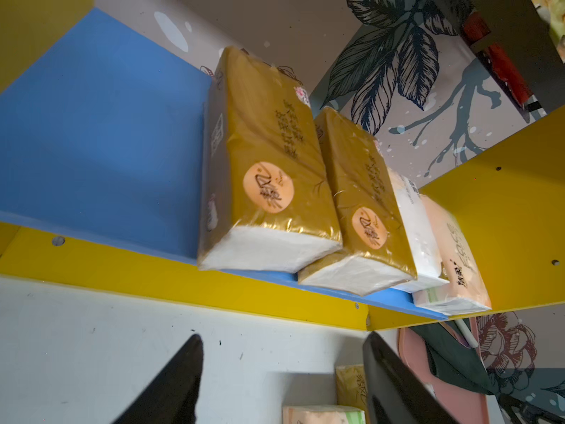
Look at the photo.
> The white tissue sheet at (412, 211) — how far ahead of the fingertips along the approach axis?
roughly 0.181 meters
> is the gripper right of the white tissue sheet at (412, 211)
no
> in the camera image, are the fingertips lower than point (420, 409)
no
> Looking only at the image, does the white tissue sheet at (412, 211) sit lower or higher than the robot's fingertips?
higher
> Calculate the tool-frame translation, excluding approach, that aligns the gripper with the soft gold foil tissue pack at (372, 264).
right 0.065 meters / down 0.026 meters
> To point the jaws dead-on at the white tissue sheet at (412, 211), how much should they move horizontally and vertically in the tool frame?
right 0.148 meters / down 0.040 meters
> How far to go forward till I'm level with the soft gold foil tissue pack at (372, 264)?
roughly 0.076 meters
